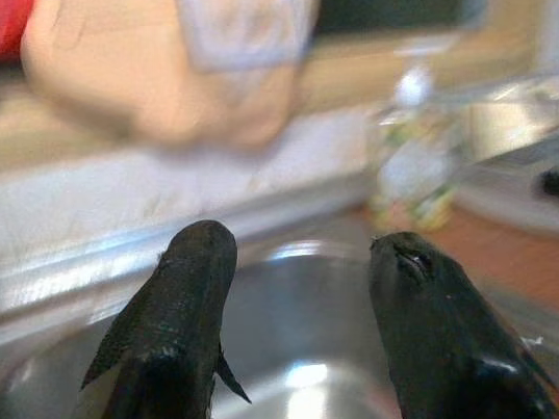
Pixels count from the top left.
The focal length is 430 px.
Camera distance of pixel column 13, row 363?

Maybe 29.3 cm.

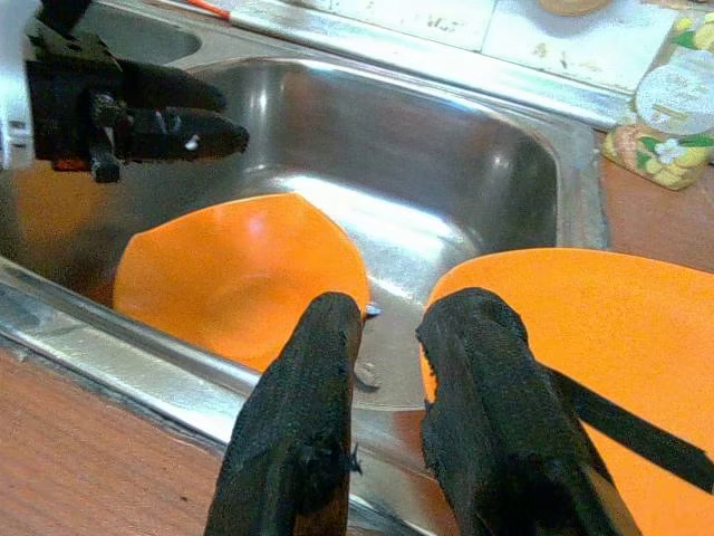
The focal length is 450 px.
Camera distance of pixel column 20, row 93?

Maybe 18.0 cm.

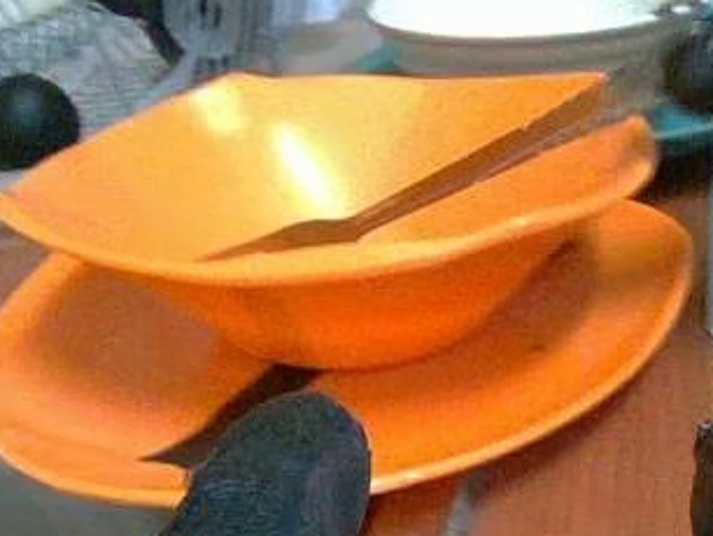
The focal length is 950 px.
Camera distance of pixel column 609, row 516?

Maybe 22.4 cm.

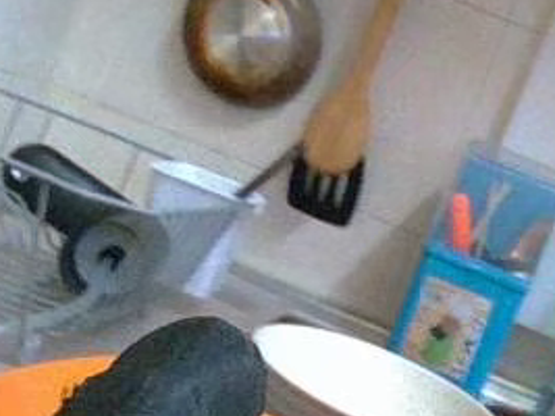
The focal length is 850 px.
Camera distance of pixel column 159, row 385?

Maybe 8.0 cm.

